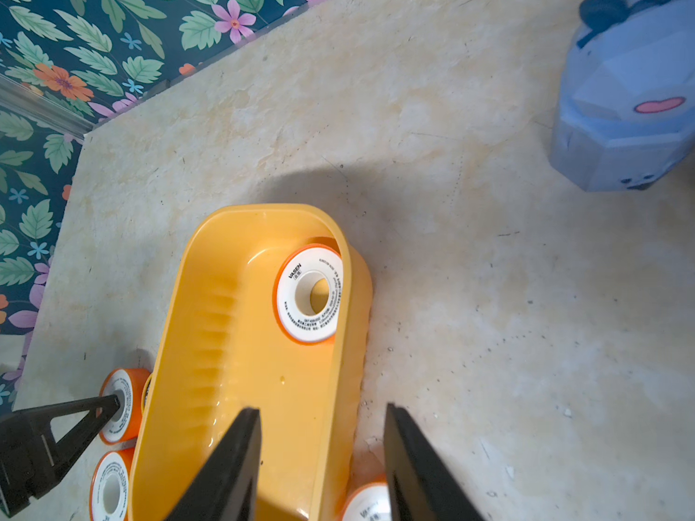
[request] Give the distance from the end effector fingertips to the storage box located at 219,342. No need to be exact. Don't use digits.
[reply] twenty-one centimetres
